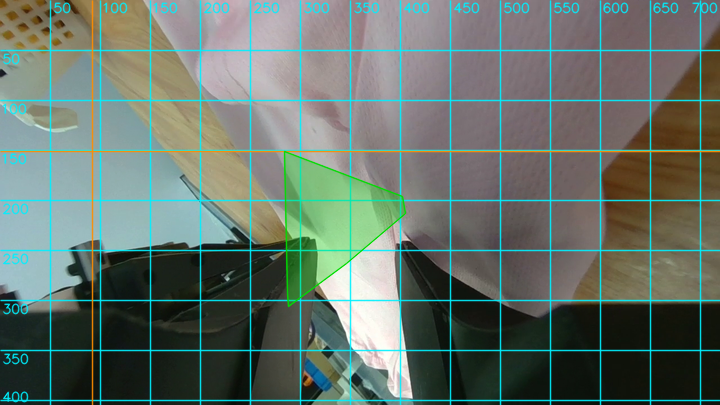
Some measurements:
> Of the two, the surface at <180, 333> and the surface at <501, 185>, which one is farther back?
The surface at <501, 185>.
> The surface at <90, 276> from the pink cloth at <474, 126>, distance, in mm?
181 millimeters.
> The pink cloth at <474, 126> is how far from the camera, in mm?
86 millimeters.
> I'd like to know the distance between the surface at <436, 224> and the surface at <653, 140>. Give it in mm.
68 millimeters.
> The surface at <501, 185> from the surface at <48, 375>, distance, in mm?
89 millimeters.
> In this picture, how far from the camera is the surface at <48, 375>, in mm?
30 millimeters.
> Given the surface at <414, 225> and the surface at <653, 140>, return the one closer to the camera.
The surface at <653, 140>.
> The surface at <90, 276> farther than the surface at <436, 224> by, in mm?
44 millimeters.
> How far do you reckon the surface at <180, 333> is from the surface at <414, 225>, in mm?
102 millimeters.
